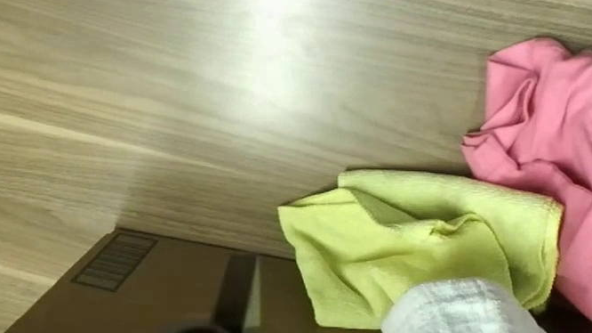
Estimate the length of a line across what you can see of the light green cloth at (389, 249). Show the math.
Actual size ≈ 18.9 cm
Edges: (295, 249), (556, 249)
Size in the image = 556 - 295 = 261 px
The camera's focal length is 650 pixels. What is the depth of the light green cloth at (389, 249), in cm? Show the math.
Depth = focal length · actual size / size in the image = 650 · 18.9 / 261 = 47.1 cm
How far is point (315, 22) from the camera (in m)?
0.454
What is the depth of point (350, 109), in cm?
47.5
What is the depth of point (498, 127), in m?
0.441
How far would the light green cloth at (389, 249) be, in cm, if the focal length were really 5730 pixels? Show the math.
Depth = focal length · actual size / size in the image = 5730 · 18.9 / 261 = 414.9 cm
